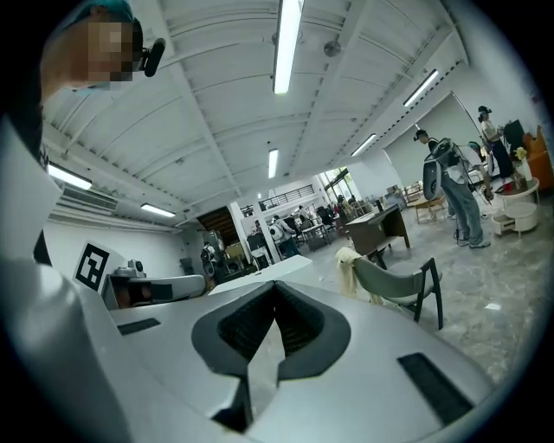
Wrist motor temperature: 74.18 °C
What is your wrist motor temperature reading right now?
74.18 °C
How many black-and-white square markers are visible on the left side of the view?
One marker
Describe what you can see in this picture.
A wide-angle view past your gripper shows a bright workshop-like room with a polished floor, ceiling lights, furniture and several people.
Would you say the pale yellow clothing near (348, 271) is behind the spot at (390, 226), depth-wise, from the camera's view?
No
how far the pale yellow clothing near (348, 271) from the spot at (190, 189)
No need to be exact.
Best guess: 3.7 metres.
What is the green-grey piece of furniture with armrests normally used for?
It is normally used for sitting on.
